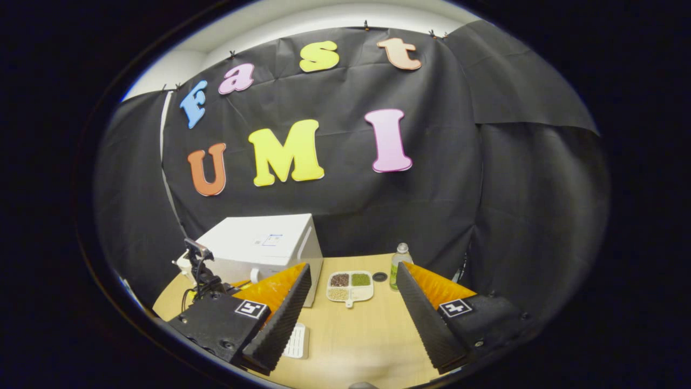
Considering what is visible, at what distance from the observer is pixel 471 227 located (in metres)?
0.73

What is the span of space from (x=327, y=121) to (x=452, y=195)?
0.68 meters

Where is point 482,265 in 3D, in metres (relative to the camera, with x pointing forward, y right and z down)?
(0.630, 0.695, 0.391)

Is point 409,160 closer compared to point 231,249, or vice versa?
point 231,249

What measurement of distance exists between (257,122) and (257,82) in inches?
10.61

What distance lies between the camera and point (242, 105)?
62.4cm

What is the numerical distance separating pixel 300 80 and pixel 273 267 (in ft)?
2.78

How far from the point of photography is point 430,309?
0.07 metres

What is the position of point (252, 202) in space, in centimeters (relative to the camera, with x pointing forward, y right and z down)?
(78.2, -48.9, 1.8)

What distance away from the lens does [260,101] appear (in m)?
0.63

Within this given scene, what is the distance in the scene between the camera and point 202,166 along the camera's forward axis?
2.309 ft

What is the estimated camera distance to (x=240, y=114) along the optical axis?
641 millimetres

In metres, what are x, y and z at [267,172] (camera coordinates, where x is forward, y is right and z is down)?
(0.744, -0.383, -0.145)

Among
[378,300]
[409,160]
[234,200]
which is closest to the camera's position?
[378,300]

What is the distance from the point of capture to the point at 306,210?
0.78 m

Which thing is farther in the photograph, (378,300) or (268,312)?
(378,300)

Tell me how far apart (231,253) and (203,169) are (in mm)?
706

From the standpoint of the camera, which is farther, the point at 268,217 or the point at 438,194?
the point at 438,194

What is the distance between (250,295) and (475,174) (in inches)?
35.43

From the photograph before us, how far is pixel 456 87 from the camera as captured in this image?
0.53 metres

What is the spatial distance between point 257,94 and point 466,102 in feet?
3.33

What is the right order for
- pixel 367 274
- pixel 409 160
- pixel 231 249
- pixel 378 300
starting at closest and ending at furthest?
pixel 231 249
pixel 378 300
pixel 367 274
pixel 409 160

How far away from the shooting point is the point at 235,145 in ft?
2.25
